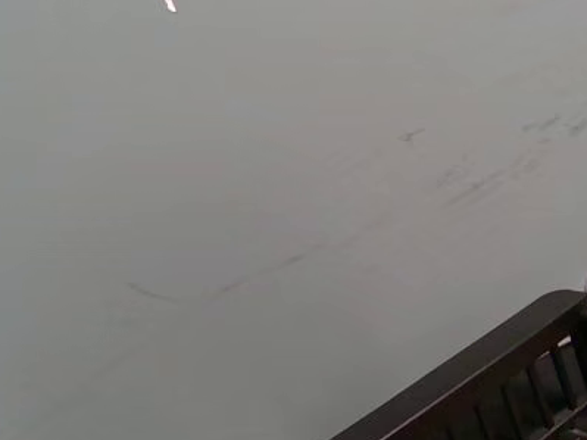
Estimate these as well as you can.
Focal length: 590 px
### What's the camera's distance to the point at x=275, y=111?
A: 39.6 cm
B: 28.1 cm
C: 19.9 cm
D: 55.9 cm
A

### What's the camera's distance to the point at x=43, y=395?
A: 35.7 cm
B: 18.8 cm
A

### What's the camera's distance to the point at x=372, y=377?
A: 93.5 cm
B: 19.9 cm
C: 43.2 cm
C

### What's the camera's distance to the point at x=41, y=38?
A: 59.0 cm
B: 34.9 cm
B

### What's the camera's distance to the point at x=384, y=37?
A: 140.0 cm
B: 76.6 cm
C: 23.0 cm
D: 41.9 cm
D

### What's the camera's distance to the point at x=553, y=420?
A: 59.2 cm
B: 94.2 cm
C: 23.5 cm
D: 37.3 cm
D

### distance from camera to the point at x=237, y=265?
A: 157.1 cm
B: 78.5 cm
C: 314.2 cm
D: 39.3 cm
D

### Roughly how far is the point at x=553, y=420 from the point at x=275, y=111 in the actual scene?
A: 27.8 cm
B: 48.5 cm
A

